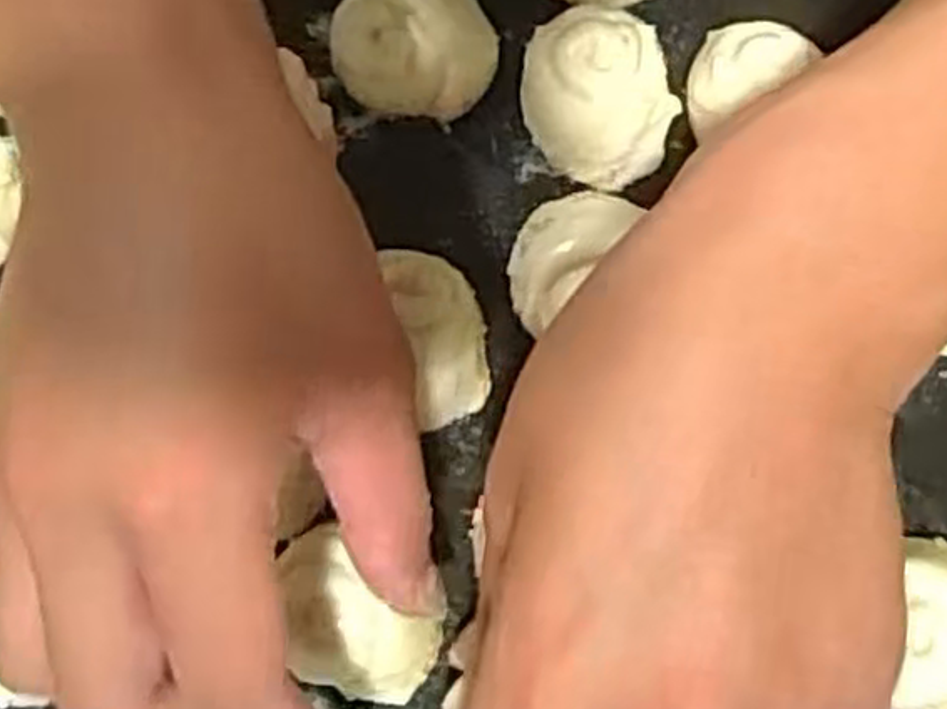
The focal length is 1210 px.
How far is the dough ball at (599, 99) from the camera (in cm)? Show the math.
Edge pixels: (599, 8), (601, 191)
Real span ≈ 5.2 cm
Apparent span = √((601 - 599)² + (191 - 8)²) = 183 px
Distance = focal length · real span / apparent span = 1210 · 5.2 / 183 = 34.4 cm
